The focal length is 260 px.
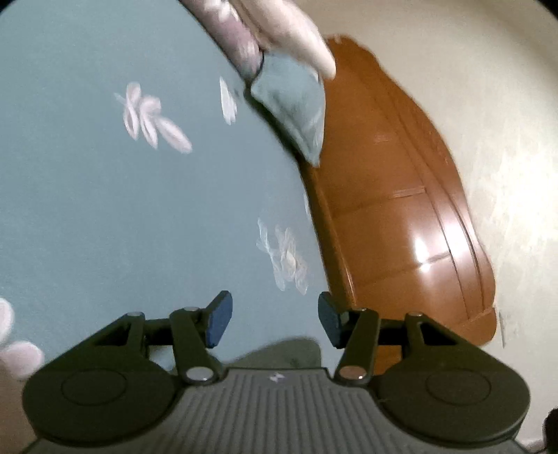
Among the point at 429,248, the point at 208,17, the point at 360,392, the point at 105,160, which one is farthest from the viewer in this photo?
the point at 429,248

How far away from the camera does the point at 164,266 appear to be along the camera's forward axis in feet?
0.701

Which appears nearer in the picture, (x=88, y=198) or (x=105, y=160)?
(x=88, y=198)

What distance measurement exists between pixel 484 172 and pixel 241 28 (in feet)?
3.645

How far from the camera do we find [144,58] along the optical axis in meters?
0.252

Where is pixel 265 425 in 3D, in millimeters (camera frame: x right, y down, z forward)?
(-2, 38, 42)

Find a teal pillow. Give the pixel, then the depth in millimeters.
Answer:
(293,104), 735 millimeters

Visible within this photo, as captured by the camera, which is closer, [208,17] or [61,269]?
[61,269]

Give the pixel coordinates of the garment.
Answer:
(279, 353)

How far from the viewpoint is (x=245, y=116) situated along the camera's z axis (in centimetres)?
58.2

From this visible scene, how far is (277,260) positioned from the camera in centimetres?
47.8

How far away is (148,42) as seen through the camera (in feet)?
0.873

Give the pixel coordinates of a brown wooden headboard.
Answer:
(400, 209)

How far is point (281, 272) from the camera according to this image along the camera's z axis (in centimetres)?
47.7

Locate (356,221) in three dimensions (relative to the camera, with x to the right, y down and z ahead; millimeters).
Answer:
(285, -52, 884)

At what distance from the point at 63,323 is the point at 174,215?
158mm

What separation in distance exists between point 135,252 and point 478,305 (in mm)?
1019

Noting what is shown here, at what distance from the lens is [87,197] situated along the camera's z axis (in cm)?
15.3

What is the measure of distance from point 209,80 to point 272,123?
41.3 centimetres

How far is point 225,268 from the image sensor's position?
1.013 ft
